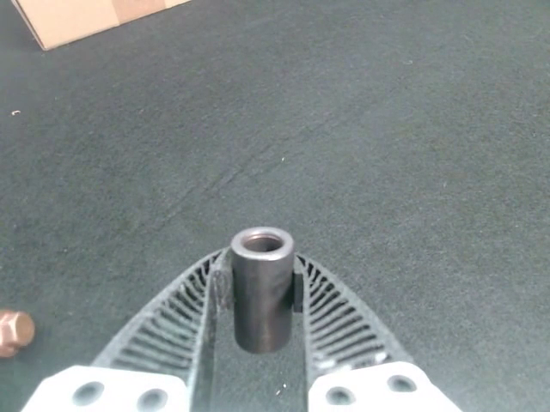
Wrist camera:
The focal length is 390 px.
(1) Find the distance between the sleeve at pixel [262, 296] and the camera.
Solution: The camera is 11.8 centimeters from the sleeve at pixel [262, 296].
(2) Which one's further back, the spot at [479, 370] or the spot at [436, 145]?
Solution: I'd go with the spot at [436, 145].
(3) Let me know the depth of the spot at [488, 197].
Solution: It's roughly 22.6 centimeters from the lens.
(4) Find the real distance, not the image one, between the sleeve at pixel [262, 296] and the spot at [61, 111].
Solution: ~23.0 centimeters
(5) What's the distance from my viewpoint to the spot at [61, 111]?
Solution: 27.3 centimeters, roughly.
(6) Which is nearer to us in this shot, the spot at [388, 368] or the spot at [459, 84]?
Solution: I'd say the spot at [388, 368].
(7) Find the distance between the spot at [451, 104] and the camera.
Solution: Somewhere near 26.9 centimeters.
